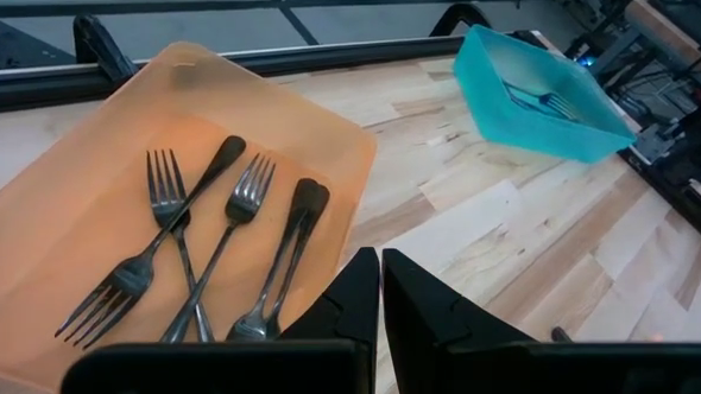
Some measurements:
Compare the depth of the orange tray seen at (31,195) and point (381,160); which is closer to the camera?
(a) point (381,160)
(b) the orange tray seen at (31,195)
b

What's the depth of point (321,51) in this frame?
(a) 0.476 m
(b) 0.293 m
a

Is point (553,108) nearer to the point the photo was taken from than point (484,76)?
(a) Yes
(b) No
b

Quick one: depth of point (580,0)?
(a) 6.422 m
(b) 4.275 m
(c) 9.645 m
b

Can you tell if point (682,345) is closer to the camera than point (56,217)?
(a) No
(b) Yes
b

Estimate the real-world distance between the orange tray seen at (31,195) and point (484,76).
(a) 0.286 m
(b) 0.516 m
b

